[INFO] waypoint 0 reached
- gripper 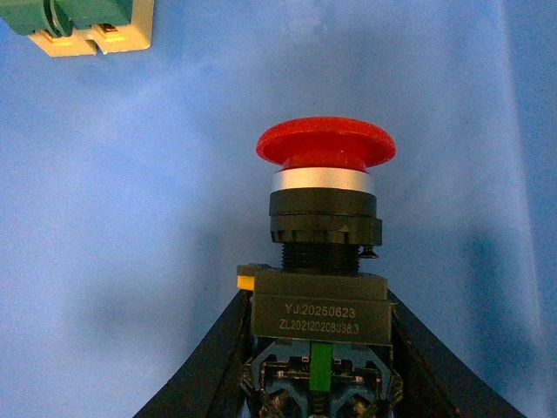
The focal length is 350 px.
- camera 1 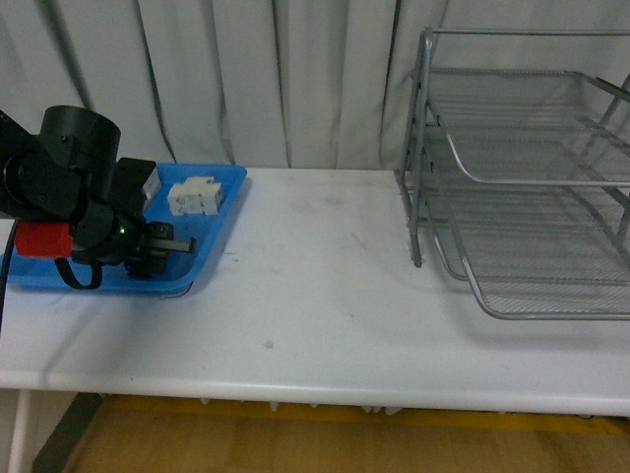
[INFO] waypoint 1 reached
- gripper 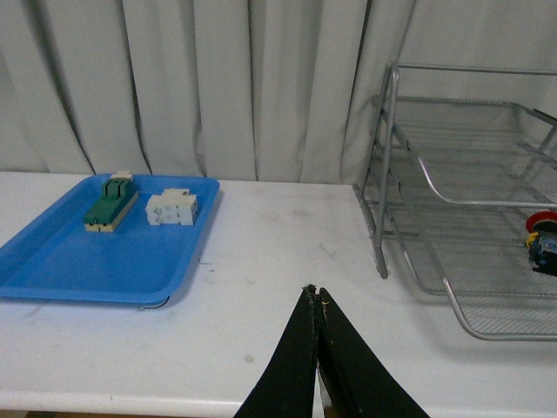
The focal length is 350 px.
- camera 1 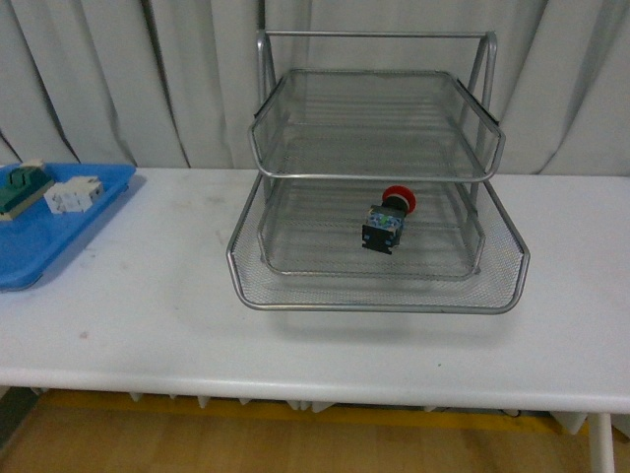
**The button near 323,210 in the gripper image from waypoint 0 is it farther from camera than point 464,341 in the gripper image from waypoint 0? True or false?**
False

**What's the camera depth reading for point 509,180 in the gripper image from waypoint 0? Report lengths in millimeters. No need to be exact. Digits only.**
114

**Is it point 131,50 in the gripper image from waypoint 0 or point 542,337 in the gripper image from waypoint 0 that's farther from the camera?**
point 131,50 in the gripper image from waypoint 0

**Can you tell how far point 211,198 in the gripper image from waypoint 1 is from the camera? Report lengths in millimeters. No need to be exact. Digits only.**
622

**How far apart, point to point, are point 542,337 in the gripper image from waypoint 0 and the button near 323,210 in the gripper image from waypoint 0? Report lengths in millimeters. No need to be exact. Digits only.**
81

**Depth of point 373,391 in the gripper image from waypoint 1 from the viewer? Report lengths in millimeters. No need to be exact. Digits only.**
63

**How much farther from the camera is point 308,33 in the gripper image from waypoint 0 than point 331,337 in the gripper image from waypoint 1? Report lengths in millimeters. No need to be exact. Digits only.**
58

